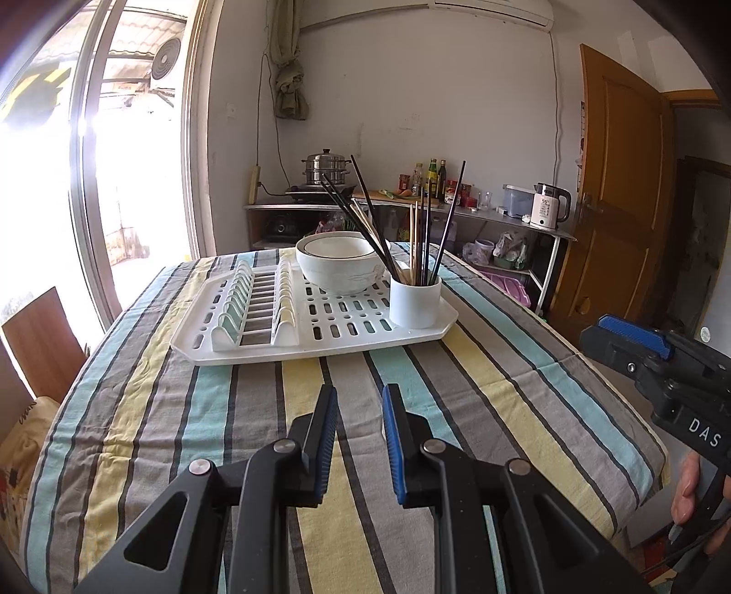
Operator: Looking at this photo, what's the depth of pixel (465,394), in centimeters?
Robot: 28.1 cm
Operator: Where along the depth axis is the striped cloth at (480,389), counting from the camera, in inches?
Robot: 11.3 in
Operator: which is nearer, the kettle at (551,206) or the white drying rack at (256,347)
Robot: The white drying rack
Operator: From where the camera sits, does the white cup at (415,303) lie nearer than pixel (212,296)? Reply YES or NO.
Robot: YES
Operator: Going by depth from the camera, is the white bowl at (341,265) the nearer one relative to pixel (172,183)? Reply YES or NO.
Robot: YES
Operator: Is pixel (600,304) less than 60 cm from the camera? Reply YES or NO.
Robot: NO
